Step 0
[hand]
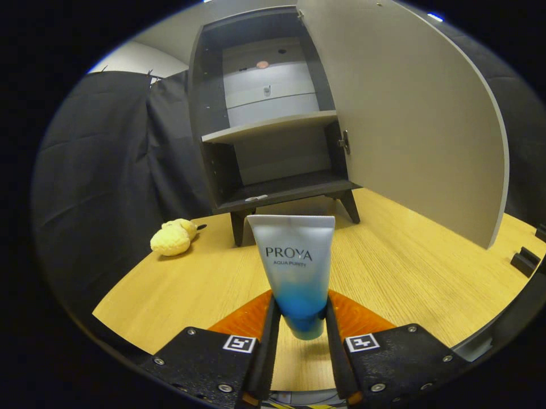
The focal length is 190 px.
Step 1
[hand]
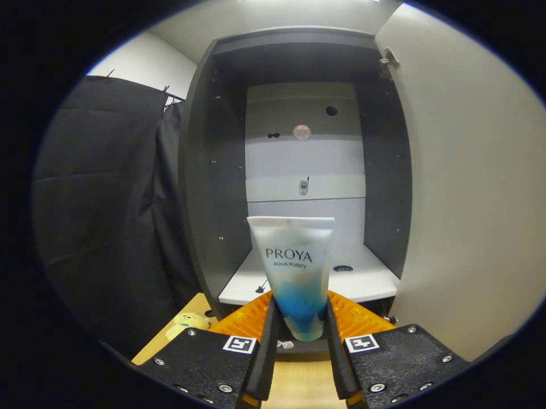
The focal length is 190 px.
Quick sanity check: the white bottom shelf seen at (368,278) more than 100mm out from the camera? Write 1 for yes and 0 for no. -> 1
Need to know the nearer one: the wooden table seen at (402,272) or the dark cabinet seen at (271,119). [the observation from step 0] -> the wooden table
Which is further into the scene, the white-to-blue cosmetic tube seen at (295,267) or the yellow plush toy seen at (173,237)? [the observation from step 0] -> the yellow plush toy
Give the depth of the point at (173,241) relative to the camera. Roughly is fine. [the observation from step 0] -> 486mm
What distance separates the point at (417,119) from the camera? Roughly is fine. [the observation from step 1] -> 184mm
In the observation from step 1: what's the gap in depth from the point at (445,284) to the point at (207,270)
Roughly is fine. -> 142mm
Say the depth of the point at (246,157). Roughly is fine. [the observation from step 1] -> 539mm
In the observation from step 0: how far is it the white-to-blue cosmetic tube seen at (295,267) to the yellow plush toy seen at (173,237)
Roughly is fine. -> 506mm
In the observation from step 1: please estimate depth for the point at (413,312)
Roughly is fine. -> 186mm
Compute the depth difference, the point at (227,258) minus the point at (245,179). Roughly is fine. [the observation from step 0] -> -263mm
